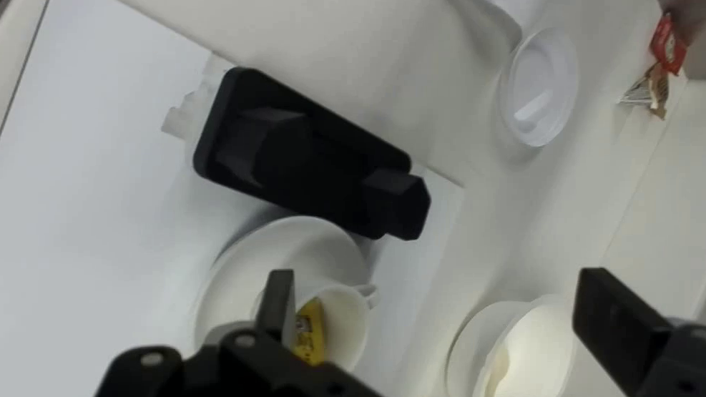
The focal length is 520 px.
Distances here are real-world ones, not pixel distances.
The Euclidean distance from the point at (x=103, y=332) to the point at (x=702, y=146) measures 0.65 metres.
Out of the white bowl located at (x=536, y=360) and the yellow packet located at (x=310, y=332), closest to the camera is the yellow packet.
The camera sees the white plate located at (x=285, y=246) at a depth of 0.30 metres.
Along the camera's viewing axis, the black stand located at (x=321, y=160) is 0.30 metres out.
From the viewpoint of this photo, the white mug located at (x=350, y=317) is 0.29 metres away.
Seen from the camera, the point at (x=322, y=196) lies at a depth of 0.31 metres.
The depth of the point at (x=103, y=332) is 0.26 metres.
